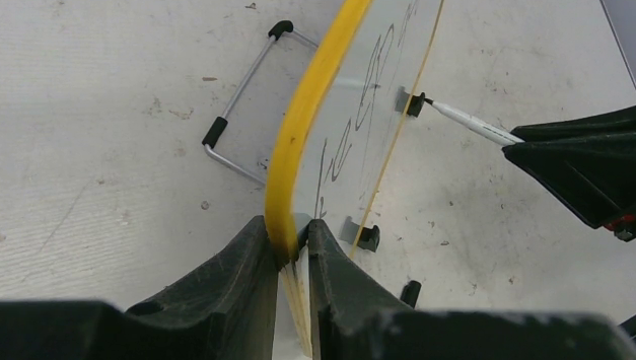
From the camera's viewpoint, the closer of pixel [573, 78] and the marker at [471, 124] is the marker at [471, 124].
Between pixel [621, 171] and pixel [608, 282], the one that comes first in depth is pixel [621, 171].
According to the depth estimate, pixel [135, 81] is 34.1 centimetres from the camera.
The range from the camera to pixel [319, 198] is 14.2 centimetres.
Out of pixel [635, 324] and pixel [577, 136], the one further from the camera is pixel [635, 324].
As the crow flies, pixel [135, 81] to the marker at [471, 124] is 26.1 centimetres.
